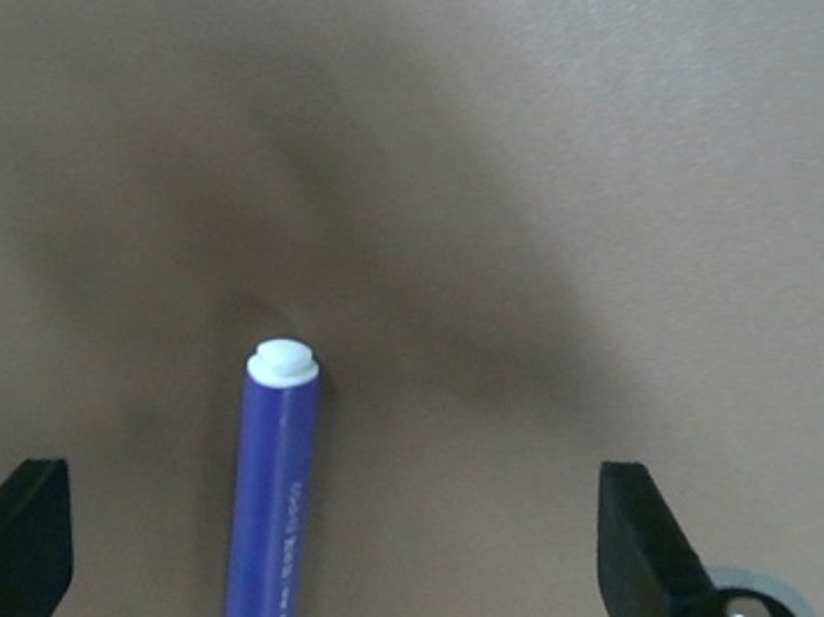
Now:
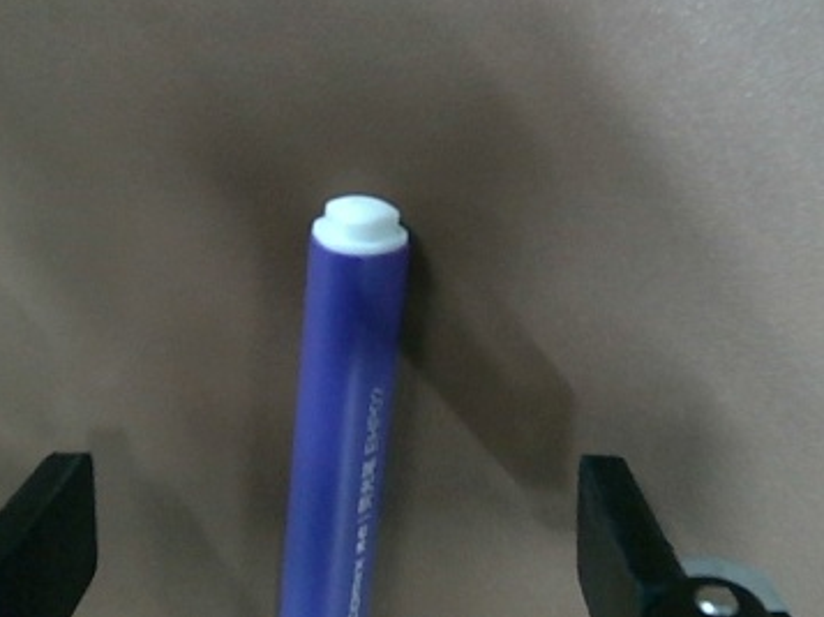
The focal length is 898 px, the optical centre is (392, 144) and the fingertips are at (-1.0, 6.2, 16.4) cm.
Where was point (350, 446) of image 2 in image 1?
[275, 533]
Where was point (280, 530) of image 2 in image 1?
[221, 597]
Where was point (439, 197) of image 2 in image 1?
[344, 335]
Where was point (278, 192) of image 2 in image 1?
[215, 309]
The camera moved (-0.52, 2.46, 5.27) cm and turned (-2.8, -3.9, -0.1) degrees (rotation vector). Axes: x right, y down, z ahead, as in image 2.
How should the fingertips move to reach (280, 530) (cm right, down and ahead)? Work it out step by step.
In image 1: (221, 597)
Lens distortion: small
With the camera's turn undone = (221, 597) rotated by (2.8, 3.9, 0.1) degrees = (286, 539)
Parallax in y = 539 − 530 = 9 px, too small to triangulate
Estimated depth ≈ 16.1 cm
Right of the camera = (x − centre x) × depth ÷ focal length = (280 − 392) × 16.1 ÷ 898 = -2.0 cm
Down from the camera = (y − centre y) × depth ÷ focal length = (530 − 144) × 16.1 ÷ 898 = 6.9 cm
From the fingertips = (right, down, depth) − fingertips = (-2.0, 6.9, 16.1) − (-1.0, 6.2, 16.4) = (-1.0, 0.7, -0.3) cm
If I closed now, would that point be between the fingertips? yes
